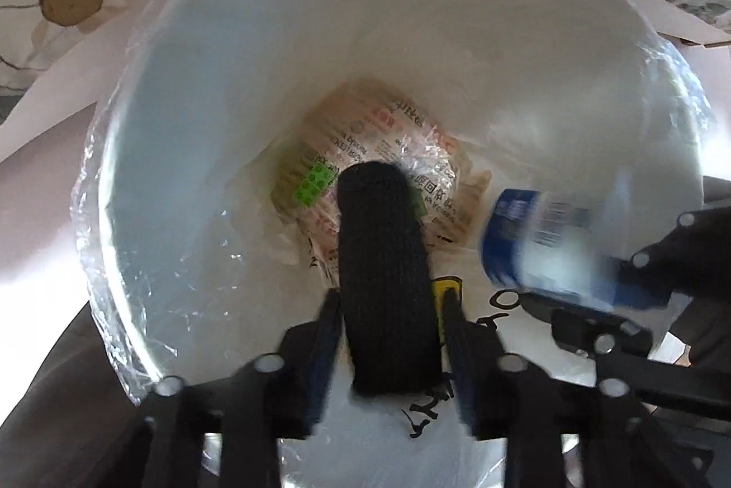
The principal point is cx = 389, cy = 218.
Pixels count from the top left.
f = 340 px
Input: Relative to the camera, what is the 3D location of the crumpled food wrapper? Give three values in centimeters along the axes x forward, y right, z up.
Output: (35.4, -0.3, 8.4)
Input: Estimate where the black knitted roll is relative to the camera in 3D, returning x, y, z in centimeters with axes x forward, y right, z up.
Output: (9.6, -0.3, -1.9)
